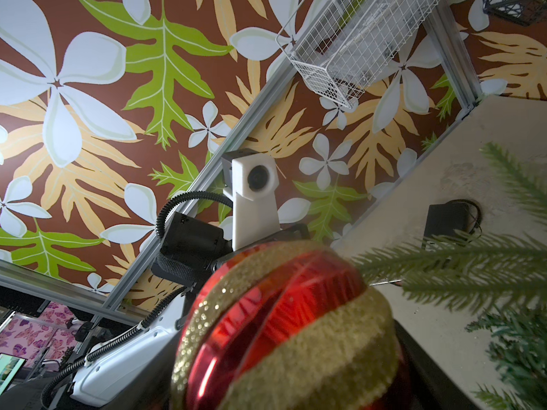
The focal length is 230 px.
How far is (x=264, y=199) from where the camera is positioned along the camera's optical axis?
0.698ft

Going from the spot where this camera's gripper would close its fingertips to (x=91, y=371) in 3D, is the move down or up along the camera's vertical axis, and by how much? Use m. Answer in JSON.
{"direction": "down", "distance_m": 0.158}

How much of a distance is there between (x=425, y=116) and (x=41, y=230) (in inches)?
38.23

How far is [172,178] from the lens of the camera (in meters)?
0.545

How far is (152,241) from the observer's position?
0.586 metres

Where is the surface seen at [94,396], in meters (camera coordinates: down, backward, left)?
(0.248, -0.335, 0.246)

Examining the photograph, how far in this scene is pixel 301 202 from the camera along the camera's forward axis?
64.3cm

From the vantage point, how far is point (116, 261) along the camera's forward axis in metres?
0.614

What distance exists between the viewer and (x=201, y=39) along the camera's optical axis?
44.3 cm

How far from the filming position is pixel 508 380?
0.106m

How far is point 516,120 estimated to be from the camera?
0.452m

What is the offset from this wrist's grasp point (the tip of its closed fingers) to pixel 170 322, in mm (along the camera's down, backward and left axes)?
(89, -206, 136)

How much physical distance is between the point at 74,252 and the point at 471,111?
3.370 feet

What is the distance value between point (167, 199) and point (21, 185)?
10.52 inches

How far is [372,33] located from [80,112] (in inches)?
21.16

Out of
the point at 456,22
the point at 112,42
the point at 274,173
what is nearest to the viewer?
the point at 274,173

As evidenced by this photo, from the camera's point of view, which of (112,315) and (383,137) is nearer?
(383,137)

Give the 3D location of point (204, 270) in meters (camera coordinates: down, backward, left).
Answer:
(0.068, -0.261, 0.075)

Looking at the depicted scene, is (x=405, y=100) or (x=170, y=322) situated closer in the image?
(x=170, y=322)

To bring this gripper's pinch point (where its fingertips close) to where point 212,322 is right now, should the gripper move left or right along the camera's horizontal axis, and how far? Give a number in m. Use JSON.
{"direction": "left", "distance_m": 0.023}

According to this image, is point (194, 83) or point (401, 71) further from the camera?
point (401, 71)

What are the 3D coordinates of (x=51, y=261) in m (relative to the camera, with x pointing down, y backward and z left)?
(0.126, -0.583, 0.528)

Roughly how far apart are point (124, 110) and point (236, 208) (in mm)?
410

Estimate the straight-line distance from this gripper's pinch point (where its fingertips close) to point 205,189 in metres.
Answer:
0.484

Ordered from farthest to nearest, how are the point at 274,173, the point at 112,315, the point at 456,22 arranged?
the point at 112,315
the point at 456,22
the point at 274,173

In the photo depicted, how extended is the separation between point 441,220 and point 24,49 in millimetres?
803

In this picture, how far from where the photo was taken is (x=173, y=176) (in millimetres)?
545
